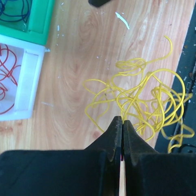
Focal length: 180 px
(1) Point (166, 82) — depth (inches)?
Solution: 12 in.
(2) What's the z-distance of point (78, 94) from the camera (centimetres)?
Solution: 32 cm.
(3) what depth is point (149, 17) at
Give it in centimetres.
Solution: 28 cm.
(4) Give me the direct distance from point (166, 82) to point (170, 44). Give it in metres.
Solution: 0.07 m.
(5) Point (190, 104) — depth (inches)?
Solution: 12 in.
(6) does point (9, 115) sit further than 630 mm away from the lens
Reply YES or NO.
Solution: NO.
